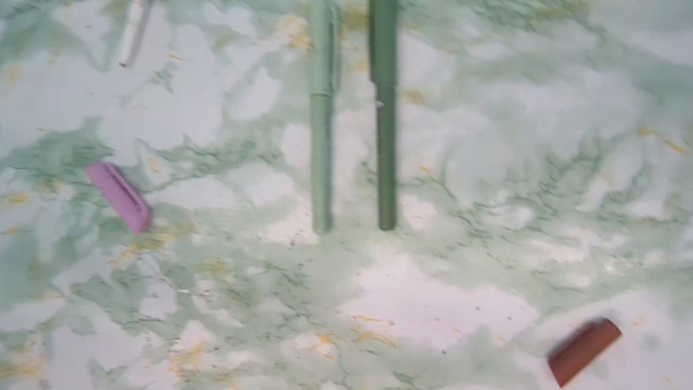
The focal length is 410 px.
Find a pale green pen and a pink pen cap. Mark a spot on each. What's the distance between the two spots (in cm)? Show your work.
Pale green pen: at (321, 19), depth ≈ 24.8 cm
Pink pen cap: at (122, 197), depth ≈ 28.1 cm
Offset in the image plane ≈ 17.2 cm
Depth offset = 28.1 - 24.8 = 3.3 cm
Straight-line distance = sqrt(offset in the image plane^2 + depth offset^2) = sqrt(17.2^2 + 3.3^2) = 17.5 cm
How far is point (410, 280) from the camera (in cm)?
24.6
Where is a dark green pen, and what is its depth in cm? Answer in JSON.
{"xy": [382, 6], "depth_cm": 23.9}
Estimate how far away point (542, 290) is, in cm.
22.9
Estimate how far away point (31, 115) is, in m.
0.312
